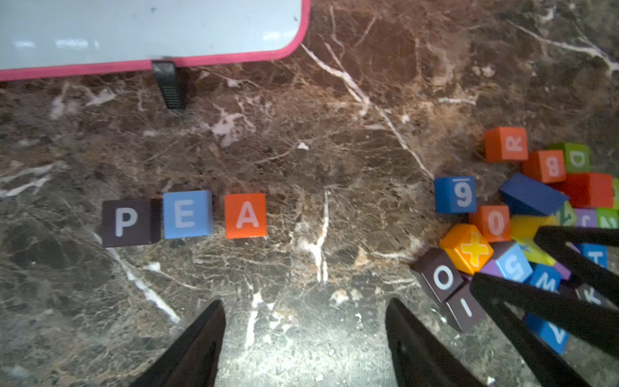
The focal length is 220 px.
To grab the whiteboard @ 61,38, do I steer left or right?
To grasp the whiteboard @ 61,38, the jaws have to slide left.
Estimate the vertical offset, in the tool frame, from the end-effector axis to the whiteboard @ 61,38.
To bring the jaws onto the whiteboard @ 61,38 vertically in the wrist view, the gripper should travel 0.104 meters up.
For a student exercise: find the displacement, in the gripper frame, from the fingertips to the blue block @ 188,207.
The end effector reaches the blue block @ 188,207 with its fingertips after moving 0.081 meters to the left, 0.008 meters up and 0.068 meters forward.
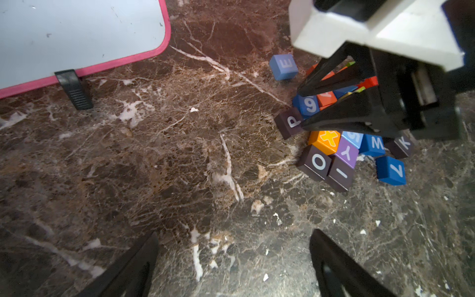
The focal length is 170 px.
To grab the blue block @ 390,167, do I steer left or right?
To grasp the blue block @ 390,167, the jaws have to slide right.
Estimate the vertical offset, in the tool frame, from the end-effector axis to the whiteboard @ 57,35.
To bring the jaws onto the whiteboard @ 57,35 vertically in the wrist view, the gripper should travel 0.101 meters up.
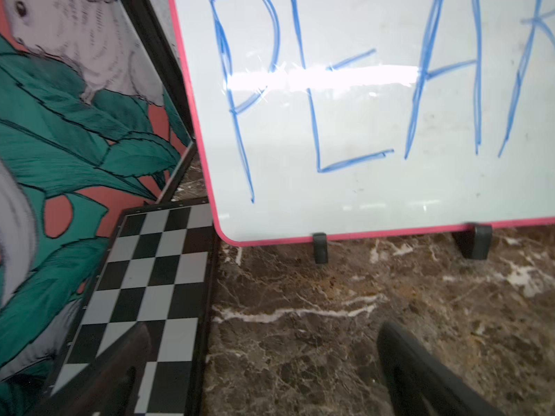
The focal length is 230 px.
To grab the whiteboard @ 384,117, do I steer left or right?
To grasp the whiteboard @ 384,117, the jaws have to slide right.
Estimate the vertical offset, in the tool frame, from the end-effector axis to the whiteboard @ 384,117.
To bring the jaws onto the whiteboard @ 384,117 vertically in the wrist view, the gripper should travel 0.058 meters up.
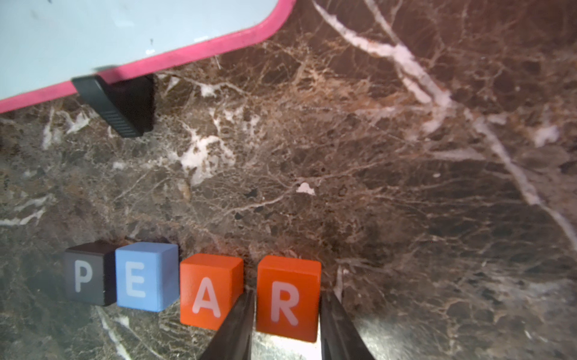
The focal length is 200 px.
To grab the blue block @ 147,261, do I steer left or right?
To grasp the blue block @ 147,261, the jaws have to slide left.
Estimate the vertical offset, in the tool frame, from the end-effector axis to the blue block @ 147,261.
To bring the jaws onto the blue block @ 147,261 vertically in the wrist view, the gripper should travel 0.005 meters up.
